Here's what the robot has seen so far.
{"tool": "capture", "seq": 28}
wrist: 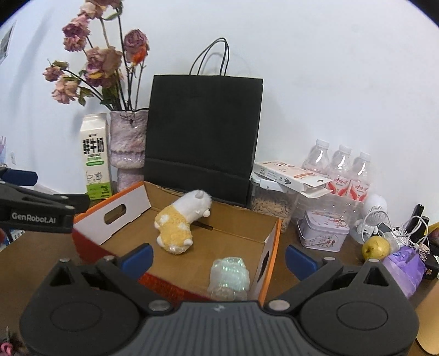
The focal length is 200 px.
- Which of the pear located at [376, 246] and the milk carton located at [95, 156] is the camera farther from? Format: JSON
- {"value": "milk carton"}
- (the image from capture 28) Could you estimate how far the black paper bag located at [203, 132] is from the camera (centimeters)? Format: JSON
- {"value_cm": 40.3}
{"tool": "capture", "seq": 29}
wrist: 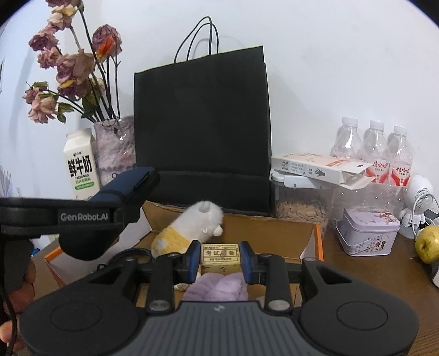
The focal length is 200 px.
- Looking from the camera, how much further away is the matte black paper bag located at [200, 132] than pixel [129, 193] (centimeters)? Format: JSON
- {"value_cm": 12.6}
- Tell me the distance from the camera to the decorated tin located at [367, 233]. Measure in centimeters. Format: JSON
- {"value_cm": 26.3}
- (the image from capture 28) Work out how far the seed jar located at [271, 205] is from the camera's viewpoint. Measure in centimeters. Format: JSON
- {"value_cm": 44.3}
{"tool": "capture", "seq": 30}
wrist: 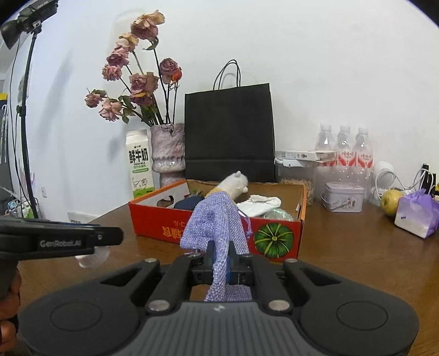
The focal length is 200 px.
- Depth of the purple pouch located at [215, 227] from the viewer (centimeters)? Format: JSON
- {"value_cm": 15.1}
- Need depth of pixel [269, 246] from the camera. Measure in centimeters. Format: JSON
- {"value_cm": 28.6}
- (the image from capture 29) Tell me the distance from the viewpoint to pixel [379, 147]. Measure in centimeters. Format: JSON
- {"value_cm": 30.5}
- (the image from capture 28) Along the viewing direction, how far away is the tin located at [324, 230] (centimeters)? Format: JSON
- {"value_cm": 39.2}
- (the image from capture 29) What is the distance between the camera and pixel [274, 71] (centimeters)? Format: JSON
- {"value_cm": 33.7}
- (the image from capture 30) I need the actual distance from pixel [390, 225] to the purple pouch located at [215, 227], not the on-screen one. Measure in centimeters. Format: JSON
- {"value_cm": 44.4}
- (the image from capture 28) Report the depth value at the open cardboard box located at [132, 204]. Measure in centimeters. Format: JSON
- {"value_cm": 43.2}
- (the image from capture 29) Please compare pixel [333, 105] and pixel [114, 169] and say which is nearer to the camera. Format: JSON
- {"value": "pixel [333, 105]"}
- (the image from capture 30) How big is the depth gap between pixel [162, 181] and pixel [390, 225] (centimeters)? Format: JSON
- {"value_cm": 28.1}
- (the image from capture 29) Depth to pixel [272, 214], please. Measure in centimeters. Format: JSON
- {"value_cm": 33.8}
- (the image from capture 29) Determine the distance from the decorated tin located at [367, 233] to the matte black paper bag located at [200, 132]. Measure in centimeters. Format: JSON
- {"value_cm": 32.0}
